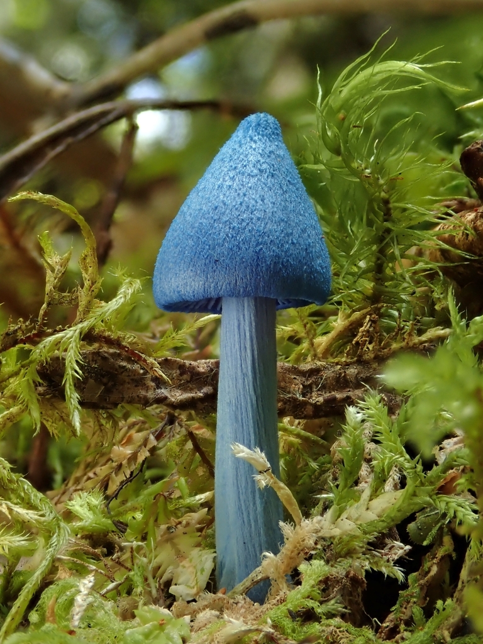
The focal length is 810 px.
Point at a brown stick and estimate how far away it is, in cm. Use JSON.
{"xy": [202, 384], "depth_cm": 10.0}
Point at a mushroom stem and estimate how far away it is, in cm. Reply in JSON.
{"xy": [250, 431], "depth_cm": 9.1}
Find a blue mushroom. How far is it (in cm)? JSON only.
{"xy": [246, 283], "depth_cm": 8.5}
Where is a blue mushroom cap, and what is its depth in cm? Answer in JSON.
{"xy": [244, 231], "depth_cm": 8.5}
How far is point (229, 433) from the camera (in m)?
0.092
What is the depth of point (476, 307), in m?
0.104
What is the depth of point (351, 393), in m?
0.099
